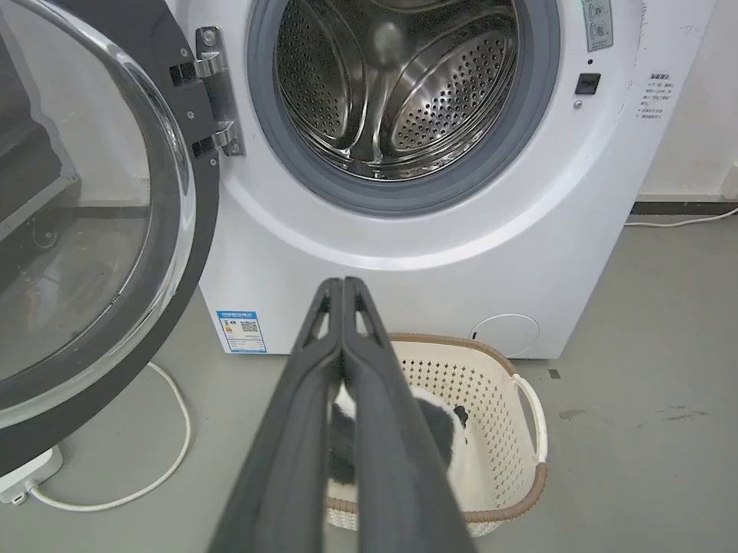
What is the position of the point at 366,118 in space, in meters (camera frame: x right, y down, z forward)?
(-0.007, -0.340, 0.800)

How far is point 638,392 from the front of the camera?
0.670 m

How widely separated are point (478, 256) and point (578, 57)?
0.855ft

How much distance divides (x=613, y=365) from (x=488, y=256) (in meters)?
0.389

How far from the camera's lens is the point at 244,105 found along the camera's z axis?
0.433 metres

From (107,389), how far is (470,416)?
0.501m

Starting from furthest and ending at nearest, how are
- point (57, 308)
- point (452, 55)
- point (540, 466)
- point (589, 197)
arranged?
point (452, 55), point (589, 197), point (540, 466), point (57, 308)

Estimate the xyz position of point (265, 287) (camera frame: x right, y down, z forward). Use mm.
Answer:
(-164, 18, 590)

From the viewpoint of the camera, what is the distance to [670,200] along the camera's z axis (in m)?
1.070

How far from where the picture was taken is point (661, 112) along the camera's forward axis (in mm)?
408

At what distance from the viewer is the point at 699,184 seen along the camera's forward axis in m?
1.047

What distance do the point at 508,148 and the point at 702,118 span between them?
2.800ft

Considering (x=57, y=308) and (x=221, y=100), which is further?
(x=221, y=100)

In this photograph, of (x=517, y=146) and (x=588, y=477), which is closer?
(x=517, y=146)

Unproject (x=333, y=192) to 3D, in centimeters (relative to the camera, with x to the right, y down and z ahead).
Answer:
(-4.9, -11.3, 50.4)

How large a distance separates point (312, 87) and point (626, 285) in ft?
2.712

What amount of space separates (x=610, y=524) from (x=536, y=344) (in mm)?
268

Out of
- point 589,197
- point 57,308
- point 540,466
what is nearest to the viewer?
point 57,308

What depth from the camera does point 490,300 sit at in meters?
0.595

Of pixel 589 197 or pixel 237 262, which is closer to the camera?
pixel 589 197

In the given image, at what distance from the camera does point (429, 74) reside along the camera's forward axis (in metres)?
0.740

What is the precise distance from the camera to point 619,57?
39.0cm

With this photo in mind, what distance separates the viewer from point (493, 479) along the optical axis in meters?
0.527
